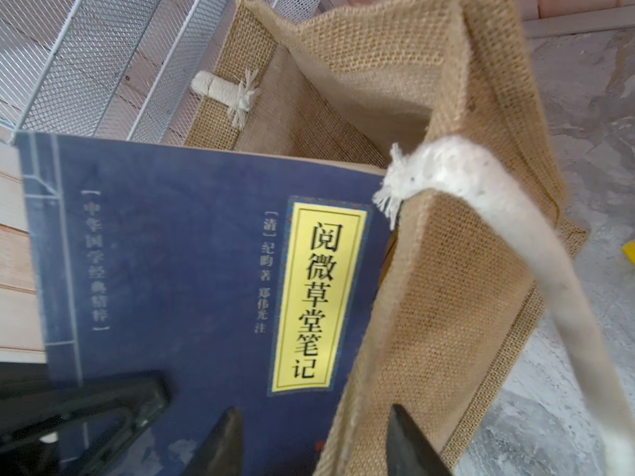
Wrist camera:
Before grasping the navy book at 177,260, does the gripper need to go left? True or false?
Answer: True
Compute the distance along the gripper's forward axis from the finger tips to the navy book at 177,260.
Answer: 1.4 in
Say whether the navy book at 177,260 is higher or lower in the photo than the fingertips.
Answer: Higher
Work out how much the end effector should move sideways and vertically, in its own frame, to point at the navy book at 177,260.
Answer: Left by 2.0 in / up by 1.3 in
